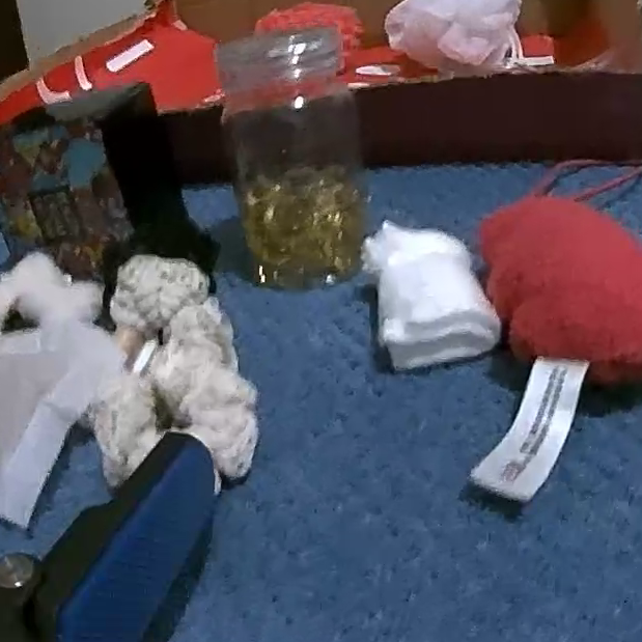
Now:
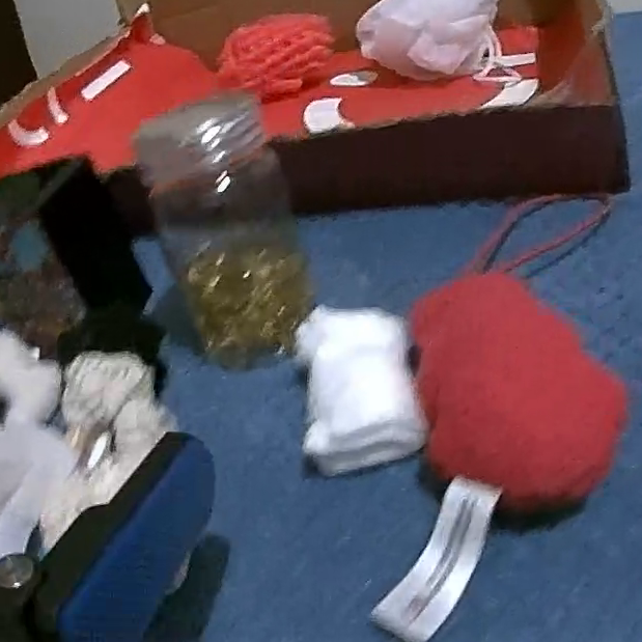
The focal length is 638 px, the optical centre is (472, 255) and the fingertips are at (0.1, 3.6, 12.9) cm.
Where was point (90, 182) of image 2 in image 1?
[148, 110]
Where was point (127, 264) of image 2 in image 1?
[174, 201]
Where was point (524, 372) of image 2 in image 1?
[605, 255]
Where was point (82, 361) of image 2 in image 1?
[137, 263]
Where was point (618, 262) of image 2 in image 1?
out of view
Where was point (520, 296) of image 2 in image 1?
[586, 210]
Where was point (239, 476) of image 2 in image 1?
[300, 382]
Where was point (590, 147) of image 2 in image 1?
[626, 115]
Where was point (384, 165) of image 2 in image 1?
[430, 125]
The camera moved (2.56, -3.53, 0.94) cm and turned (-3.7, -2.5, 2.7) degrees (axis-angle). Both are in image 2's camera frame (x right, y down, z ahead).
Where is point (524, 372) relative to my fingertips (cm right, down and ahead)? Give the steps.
In image 1: (605, 255)
Lens distortion: small
Without the rotation = (605, 255) rotated by (3.7, 2.5, -2.7) degrees = (634, 207)
Disparity in y = 207 - 372 = -165 px
Pixels from centre = 207 - 255 = -48 px
Depth = (focal length * move down - pixels from centre * move ahead) / disparity = (638 * (-3.53) - (-48) * 0.94) / (-165) = (-2252.14 - (-45.12)) / (-165) = -2207.02 / (-165) = 13.4 cm
Right of the camera = (x - centre x) * depth / focal length = (524 - 472) * 13.4 / 638 = 1.1 cm
Down from the camera = (y - centre y) * depth / focal length = (372 - 255) * 13.4 / 638 = 2.5 cm
From the fingertips = (right, down, depth) - fingertips = (1.1, 2.5, 13.4) - (0.1, 3.6, 12.9) = (1.0, -1.1, 0.5) cm
Between the fingers? maybe
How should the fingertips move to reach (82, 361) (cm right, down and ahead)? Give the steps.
In image 1: (137, 263)
Lens distortion: too large to triangulate
Depth ~ 15.9 cm
Right of the camera ~ -11.4 cm
Down from the camera ~ 3.1 cm
From the fingertips = (right, down, depth) - fingertips = (-11.4, 3.1, 15.9) - (0.1, 3.6, 12.9) = (-11.5, -0.5, 3.0) cm
Between the fingers? no
